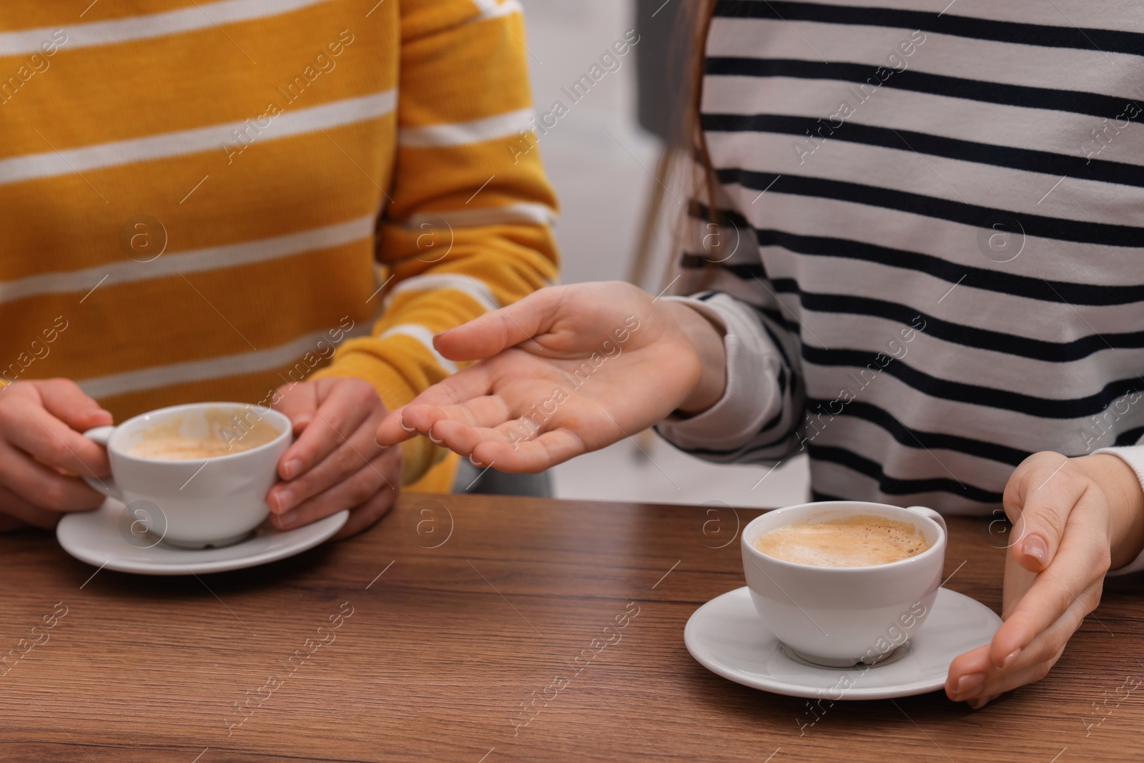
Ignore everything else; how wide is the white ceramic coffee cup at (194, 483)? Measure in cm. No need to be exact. 11 centimetres
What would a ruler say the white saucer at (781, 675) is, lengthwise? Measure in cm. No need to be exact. 15 centimetres
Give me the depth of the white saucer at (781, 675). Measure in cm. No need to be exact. 70 centimetres
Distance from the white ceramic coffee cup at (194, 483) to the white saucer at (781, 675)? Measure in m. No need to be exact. 0.34 metres
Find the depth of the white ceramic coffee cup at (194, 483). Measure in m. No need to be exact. 0.82 metres
